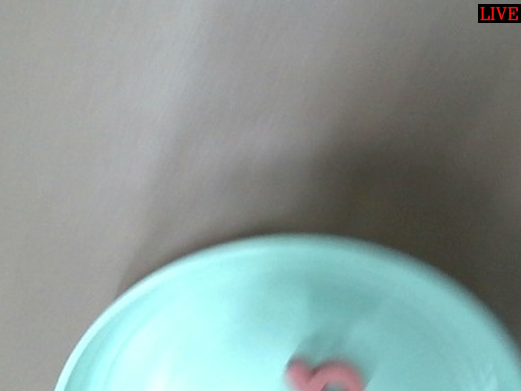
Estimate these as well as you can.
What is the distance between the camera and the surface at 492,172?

213mm or so.

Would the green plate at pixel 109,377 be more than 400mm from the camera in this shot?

No

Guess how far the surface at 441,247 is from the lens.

220mm or so.

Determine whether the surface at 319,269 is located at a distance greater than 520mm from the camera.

No

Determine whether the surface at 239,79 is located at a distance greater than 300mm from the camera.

No

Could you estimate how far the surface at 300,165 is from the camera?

I'd say 217mm.

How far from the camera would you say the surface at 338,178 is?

I'd estimate 217mm.

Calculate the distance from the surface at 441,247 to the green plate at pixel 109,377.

Close to 145mm.

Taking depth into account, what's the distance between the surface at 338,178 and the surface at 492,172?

Roughly 60mm.

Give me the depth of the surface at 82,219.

Depth: 227mm.

